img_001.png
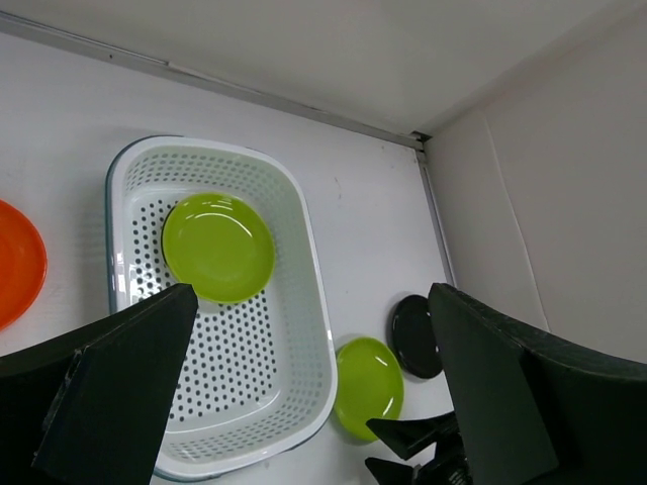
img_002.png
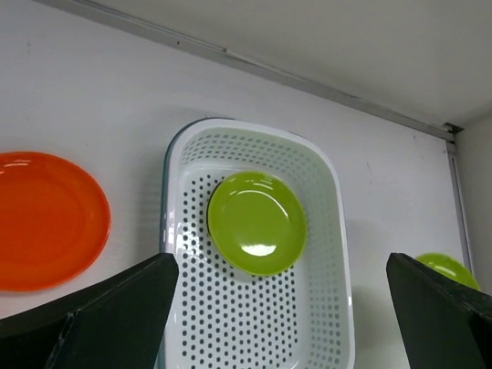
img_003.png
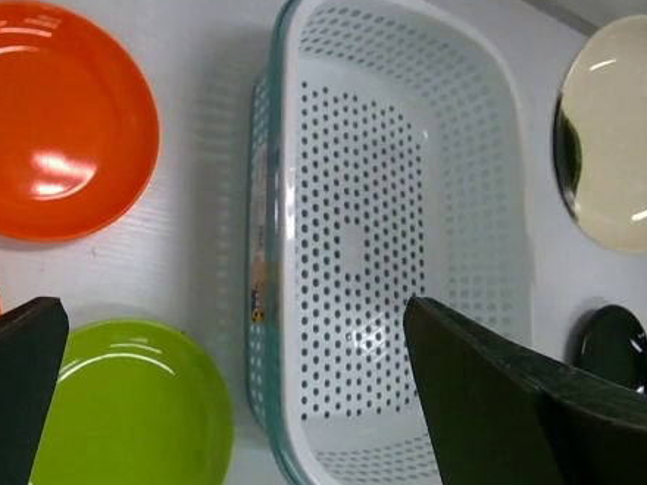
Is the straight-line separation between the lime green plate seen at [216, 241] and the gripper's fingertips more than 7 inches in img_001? Yes.
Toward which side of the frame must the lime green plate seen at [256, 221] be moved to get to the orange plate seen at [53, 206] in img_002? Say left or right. left
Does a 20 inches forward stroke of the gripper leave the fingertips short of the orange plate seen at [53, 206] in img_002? No.
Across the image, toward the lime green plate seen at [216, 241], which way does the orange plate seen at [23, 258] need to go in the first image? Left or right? right
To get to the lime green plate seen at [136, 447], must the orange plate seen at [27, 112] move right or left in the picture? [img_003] right
